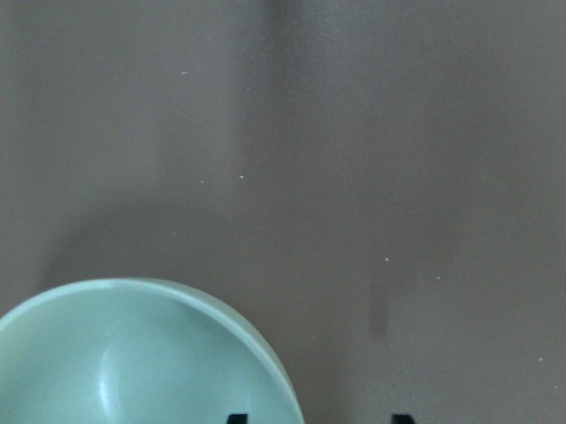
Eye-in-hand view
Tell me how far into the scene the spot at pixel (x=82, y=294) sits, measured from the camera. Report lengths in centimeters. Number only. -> 15.0
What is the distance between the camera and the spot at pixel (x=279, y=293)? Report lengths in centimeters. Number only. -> 19.2
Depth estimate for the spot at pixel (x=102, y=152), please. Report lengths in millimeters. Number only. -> 196
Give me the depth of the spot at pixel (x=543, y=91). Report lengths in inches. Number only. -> 6.9
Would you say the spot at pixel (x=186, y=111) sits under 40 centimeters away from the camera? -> yes
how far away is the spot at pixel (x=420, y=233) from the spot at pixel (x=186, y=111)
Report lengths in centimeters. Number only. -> 12.1
